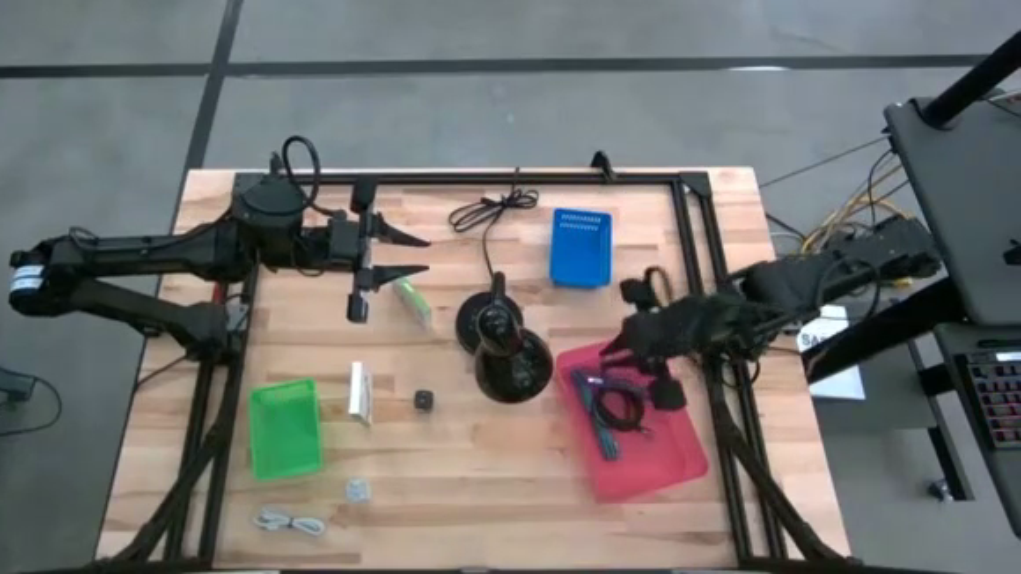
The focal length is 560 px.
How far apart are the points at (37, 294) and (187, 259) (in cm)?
18.2
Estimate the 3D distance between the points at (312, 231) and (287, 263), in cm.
5.0
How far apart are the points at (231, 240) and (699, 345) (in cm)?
61.1
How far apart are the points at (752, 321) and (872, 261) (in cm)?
17.1
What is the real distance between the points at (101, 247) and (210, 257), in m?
0.130
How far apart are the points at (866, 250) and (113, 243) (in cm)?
92.1
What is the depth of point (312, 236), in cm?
69.3
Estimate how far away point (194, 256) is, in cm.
67.9
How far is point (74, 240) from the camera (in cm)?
67.1
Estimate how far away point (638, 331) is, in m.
0.715
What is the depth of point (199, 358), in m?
0.940
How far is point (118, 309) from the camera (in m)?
0.787
